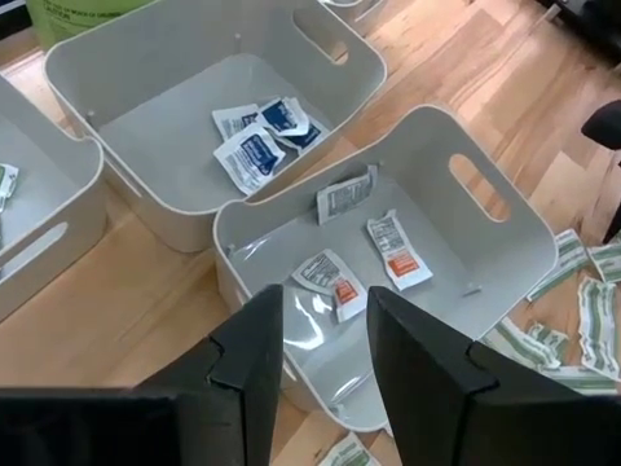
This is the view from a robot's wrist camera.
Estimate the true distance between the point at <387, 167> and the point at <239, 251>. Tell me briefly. Roughly 13.9 cm.
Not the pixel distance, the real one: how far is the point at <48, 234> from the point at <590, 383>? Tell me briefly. roughly 40.2 cm
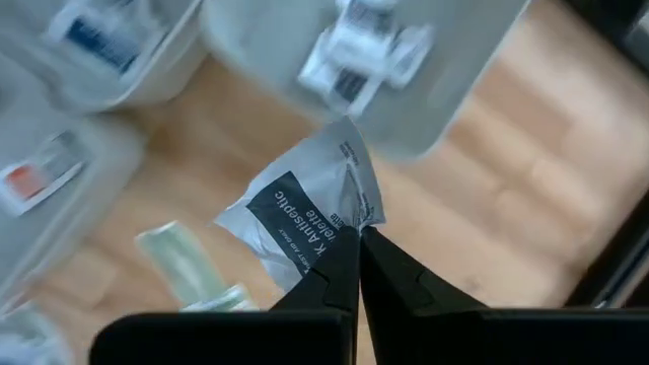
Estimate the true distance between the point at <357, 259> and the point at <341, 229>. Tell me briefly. Roughly 2.3 cm.
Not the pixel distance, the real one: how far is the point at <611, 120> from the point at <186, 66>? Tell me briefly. roughly 34.6 cm
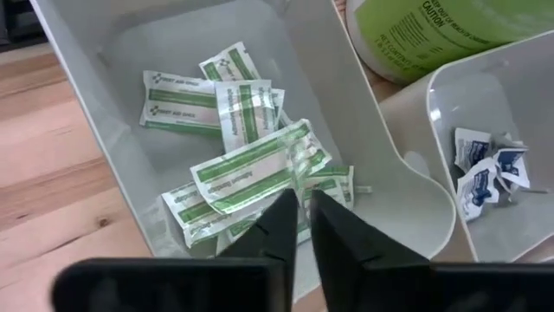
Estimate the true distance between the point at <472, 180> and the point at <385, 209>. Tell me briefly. Roughly 10.8 cm.
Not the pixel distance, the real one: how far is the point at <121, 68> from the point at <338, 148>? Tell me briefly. roughly 15.3 cm
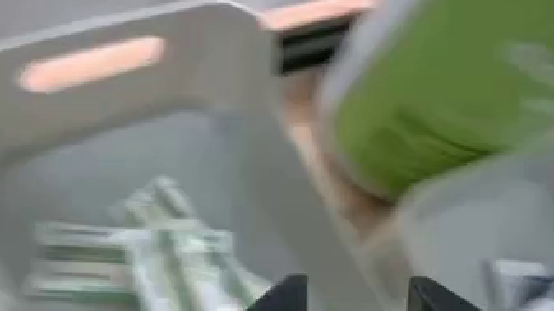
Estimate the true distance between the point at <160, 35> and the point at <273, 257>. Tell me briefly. Roughly 12.0 cm.
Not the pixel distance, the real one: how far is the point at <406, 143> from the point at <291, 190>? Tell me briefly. roughly 6.0 cm
